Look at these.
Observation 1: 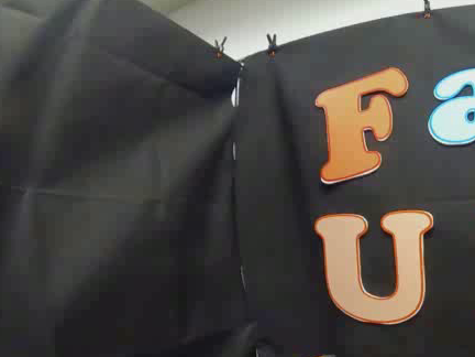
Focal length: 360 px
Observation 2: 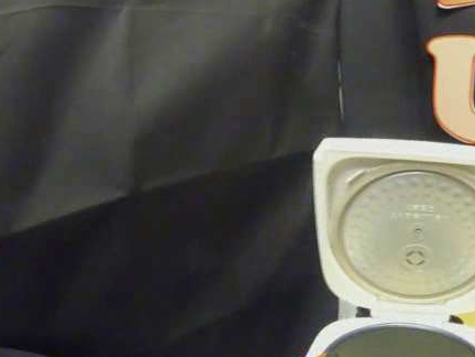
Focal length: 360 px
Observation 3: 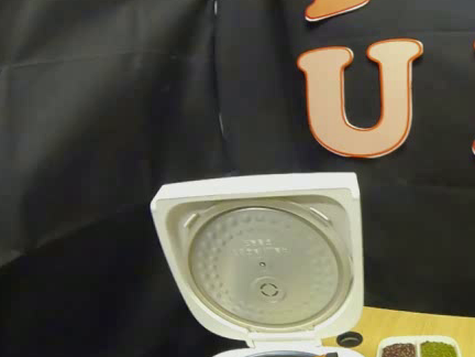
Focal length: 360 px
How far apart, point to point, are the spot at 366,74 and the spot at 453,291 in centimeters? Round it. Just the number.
62
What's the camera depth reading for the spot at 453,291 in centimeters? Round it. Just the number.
65
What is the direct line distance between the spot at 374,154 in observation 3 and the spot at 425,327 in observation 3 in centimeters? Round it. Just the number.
46
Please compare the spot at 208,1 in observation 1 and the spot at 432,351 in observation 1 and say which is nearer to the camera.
spot at 432,351 in observation 1
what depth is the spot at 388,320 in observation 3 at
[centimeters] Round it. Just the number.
65
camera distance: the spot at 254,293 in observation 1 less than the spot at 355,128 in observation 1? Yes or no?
no
